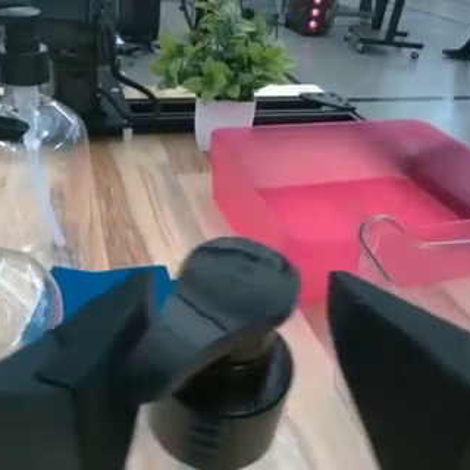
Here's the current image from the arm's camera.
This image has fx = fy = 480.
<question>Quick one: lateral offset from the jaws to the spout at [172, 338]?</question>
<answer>1.4 cm left</answer>
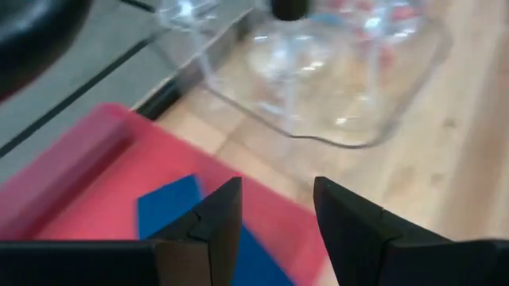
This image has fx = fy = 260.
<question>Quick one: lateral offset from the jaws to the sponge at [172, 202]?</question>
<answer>9.2 cm left</answer>
